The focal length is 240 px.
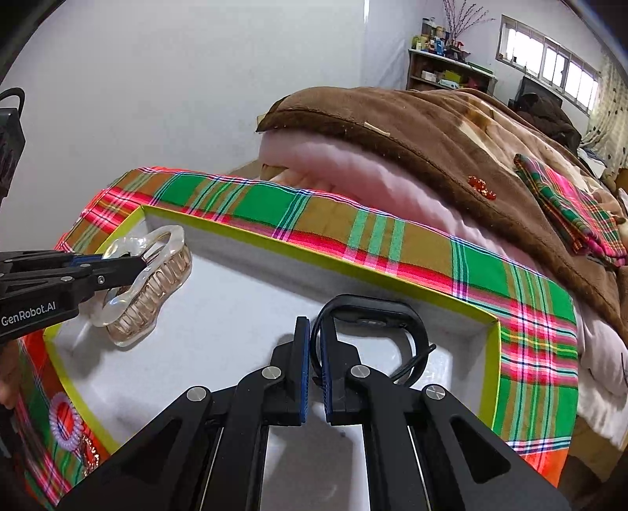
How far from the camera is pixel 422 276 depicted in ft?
0.517

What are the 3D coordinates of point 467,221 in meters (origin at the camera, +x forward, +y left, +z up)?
(0.256, -0.196, 0.054)

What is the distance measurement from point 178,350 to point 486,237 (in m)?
0.335

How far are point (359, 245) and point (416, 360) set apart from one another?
0.093m

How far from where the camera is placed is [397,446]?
1.69 inches

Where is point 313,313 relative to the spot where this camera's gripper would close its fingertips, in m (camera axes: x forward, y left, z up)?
(0.014, 0.001, 0.007)

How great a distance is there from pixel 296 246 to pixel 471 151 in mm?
414

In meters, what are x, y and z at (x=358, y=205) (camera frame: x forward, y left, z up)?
(0.201, -0.040, 0.050)

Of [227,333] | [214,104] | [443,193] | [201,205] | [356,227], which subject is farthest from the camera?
[214,104]

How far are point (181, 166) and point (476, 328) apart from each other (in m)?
1.015

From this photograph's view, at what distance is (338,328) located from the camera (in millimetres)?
136

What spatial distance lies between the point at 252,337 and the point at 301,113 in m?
0.335

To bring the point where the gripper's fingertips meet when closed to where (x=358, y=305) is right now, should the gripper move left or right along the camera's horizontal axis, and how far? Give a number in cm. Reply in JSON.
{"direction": "right", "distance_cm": 2.4}

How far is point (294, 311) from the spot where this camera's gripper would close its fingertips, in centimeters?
2.1

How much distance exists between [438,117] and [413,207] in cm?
26.4

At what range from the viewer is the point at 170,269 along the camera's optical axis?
137 mm

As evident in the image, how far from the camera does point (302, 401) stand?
0.067m

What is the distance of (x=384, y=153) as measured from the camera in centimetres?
27.9

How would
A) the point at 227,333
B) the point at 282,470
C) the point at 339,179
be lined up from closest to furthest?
1. the point at 282,470
2. the point at 227,333
3. the point at 339,179

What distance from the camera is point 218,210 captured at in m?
0.206

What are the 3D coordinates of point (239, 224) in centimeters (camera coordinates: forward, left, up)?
(19.4, 6.1, 3.3)

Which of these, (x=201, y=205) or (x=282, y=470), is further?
(x=201, y=205)

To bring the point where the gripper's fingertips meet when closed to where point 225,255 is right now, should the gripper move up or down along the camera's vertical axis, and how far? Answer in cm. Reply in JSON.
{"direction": "up", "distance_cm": 4.3}

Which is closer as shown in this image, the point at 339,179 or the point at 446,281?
the point at 446,281

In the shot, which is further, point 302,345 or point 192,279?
point 192,279

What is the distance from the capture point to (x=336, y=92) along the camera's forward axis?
0.348 m

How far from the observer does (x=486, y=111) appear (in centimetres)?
54.0
